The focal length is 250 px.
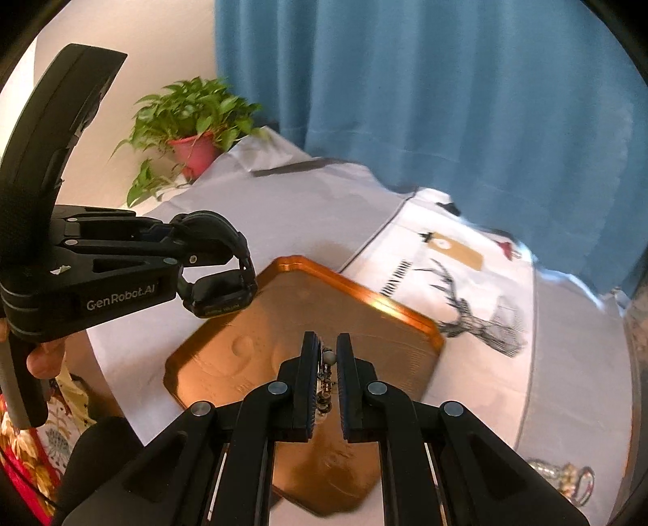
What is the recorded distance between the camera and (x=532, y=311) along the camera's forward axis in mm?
310

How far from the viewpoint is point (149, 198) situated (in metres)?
0.567

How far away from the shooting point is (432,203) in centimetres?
53.6

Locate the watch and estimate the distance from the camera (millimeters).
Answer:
[221,295], 169 millimeters

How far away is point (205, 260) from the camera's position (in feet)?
0.474

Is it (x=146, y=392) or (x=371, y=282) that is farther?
(x=371, y=282)

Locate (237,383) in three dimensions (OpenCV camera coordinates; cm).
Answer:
(-9.5, 11.9, 23.9)

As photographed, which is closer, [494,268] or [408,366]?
[408,366]

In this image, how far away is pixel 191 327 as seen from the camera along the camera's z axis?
0.287 meters

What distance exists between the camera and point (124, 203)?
0.564 metres

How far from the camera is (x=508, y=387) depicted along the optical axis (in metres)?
0.226

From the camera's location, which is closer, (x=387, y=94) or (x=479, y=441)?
(x=479, y=441)

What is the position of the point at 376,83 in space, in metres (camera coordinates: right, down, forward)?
(0.118, -0.439, 0.444)

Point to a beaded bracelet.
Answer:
[327, 378]

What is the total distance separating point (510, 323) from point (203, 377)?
0.425 m

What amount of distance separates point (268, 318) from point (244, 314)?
0.106 ft

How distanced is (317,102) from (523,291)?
0.605m

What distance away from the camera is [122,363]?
9.18 inches

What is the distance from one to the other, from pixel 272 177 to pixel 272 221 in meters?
0.218
